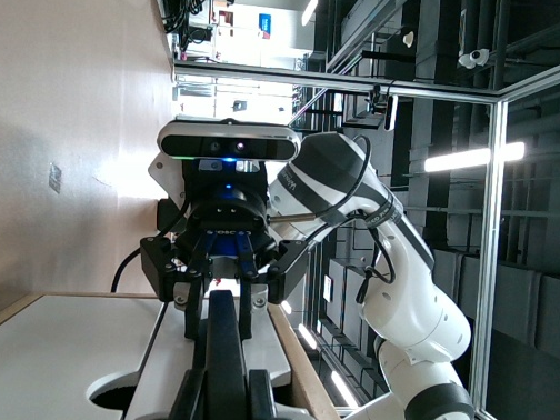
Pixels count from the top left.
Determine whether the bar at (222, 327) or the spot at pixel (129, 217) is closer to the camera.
the bar at (222, 327)
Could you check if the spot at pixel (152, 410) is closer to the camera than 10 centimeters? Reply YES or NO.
NO
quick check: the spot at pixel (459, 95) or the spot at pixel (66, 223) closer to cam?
the spot at pixel (66, 223)
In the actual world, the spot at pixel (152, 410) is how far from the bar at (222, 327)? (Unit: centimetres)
about 5.4 centimeters
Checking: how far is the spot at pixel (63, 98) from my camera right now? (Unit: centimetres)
about 41.3 centimeters
